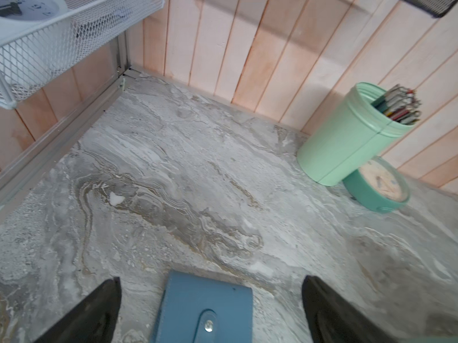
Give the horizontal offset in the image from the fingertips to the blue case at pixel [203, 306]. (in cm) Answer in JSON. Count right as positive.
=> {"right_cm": -1}
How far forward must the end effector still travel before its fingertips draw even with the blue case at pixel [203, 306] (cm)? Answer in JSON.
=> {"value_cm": 7}
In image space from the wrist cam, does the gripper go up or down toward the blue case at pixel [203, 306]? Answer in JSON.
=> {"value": "down"}
